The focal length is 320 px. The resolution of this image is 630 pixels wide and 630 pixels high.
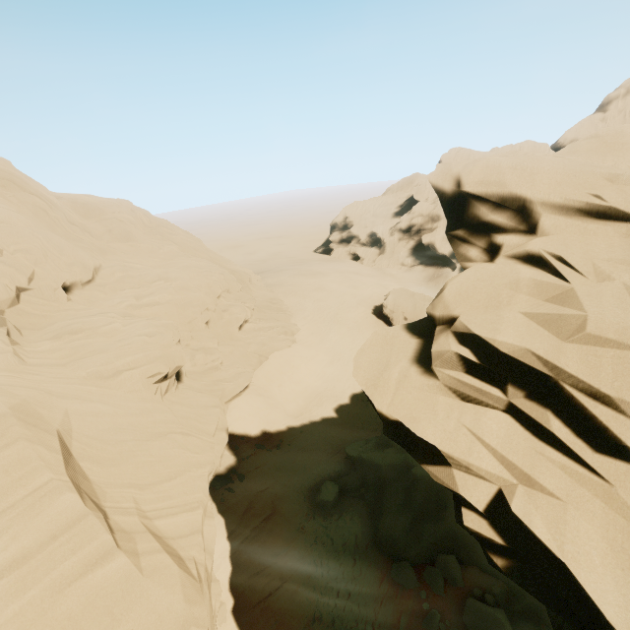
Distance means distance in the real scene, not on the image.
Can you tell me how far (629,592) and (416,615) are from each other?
14582mm

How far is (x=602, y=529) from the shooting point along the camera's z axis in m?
3.52

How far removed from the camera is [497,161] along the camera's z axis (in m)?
6.38

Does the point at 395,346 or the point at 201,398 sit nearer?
the point at 395,346

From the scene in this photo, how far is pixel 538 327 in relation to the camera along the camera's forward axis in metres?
4.54

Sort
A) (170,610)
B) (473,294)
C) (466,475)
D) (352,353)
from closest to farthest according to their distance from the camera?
(466,475), (473,294), (170,610), (352,353)

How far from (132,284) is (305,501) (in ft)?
69.1

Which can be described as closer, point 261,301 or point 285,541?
point 285,541

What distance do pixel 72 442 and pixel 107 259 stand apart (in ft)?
65.2

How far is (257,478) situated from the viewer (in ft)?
71.7

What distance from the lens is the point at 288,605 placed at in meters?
14.9

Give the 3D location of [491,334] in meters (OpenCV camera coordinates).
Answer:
(2.70, 0.29, 4.80)

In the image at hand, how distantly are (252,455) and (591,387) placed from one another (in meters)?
24.0

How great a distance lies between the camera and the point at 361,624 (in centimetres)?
1414

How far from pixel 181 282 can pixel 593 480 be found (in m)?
29.4

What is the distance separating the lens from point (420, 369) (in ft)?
18.6

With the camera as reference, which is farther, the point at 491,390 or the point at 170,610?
the point at 170,610

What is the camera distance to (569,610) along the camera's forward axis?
354 cm

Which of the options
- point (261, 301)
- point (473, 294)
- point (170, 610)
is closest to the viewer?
point (473, 294)

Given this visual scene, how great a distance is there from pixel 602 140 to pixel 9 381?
20.0m

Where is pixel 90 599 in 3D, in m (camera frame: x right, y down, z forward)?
(-5.47, 6.93, 7.66)

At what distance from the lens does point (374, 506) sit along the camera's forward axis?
19.3 metres

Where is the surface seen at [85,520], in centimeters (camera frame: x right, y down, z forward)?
(-630, 562, 863)
